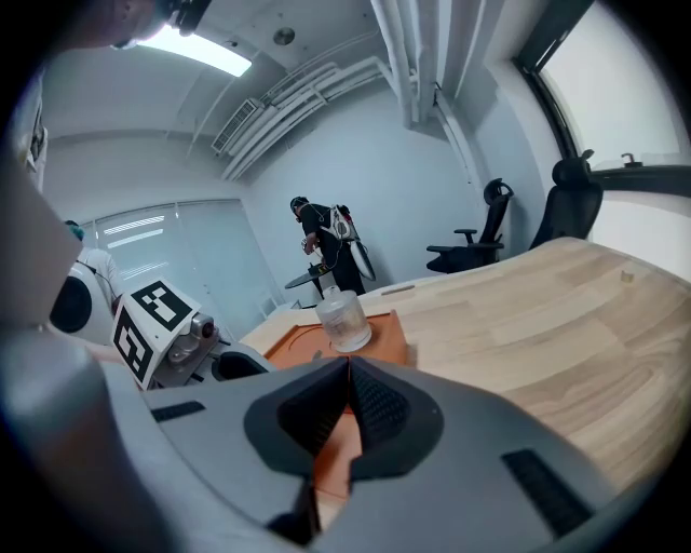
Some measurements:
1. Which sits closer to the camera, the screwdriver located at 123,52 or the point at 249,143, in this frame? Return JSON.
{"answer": null}
